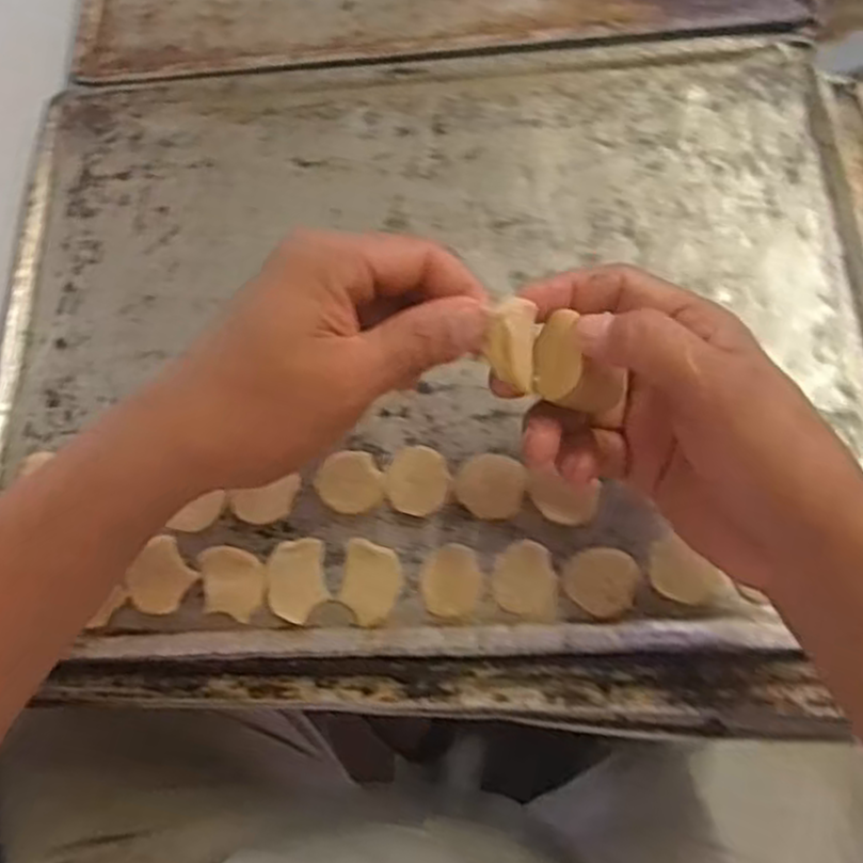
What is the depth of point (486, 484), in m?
0.398
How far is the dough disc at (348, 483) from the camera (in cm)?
40.5
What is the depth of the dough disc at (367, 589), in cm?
38.4
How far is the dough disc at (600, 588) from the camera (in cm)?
37.7
